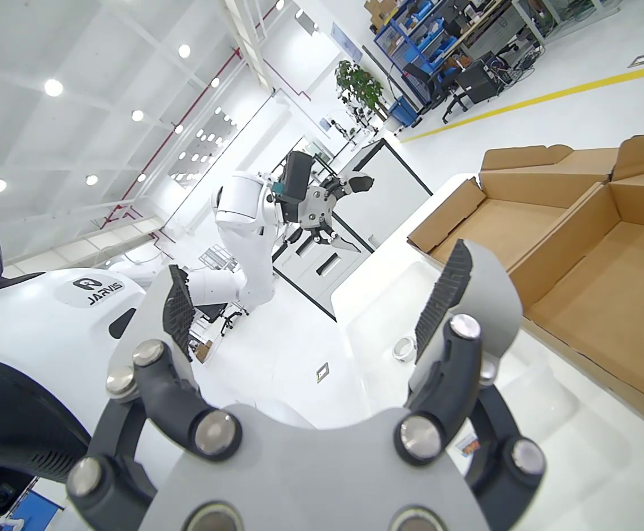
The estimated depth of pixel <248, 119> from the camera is 568 centimeters.
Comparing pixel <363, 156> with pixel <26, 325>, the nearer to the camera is pixel <26, 325>.
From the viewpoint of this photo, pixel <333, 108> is 555 centimeters away.
